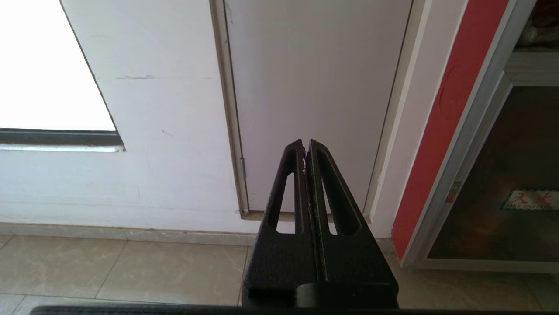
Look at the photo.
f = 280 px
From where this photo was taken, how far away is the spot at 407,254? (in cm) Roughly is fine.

104 cm

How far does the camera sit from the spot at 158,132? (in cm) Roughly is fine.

103 cm

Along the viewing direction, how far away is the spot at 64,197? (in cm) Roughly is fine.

132 cm

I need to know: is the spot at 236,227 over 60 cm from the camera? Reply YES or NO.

YES

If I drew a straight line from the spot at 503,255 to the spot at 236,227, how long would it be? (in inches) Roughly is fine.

41 in

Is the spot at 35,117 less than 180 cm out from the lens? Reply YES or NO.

YES

